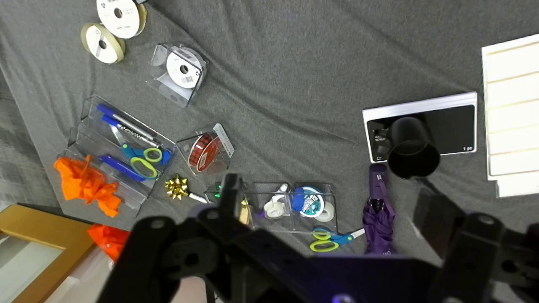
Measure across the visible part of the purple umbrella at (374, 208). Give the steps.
Actual size: about 6.6 cm
Edges: (363, 209), (392, 208)
Size in pixels = sqrt((392 - 363)^2 + (209 - 208)^2) = 29 px
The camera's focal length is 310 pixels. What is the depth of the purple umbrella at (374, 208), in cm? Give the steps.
Depth = focal length * actual size / size in pixels = 310 * 6.6 / 29 = 70.6 cm
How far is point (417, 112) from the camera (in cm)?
59.5
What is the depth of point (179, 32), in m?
0.65
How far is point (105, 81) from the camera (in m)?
0.77
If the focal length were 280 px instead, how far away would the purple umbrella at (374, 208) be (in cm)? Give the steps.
Depth = focal length * actual size / size in pixels = 280 * 6.6 / 29 = 63.7 cm
